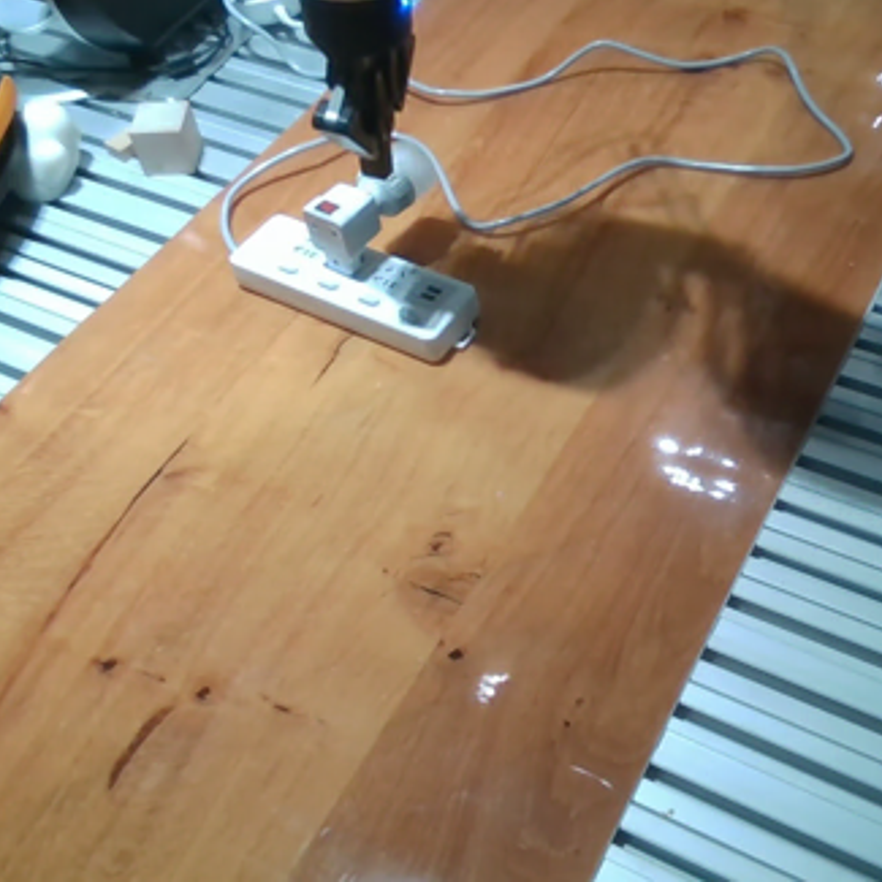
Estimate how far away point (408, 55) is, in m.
0.94
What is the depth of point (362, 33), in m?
0.84
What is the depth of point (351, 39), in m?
0.84
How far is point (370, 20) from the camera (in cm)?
83.8
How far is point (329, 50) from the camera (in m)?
0.85
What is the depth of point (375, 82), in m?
0.89
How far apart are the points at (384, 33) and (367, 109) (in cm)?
7.7
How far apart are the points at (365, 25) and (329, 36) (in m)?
0.03
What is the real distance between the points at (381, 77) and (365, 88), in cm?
1.4
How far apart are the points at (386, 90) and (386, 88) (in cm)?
0.2
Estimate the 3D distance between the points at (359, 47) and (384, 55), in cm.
5.2
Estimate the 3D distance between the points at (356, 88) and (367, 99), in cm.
2.2
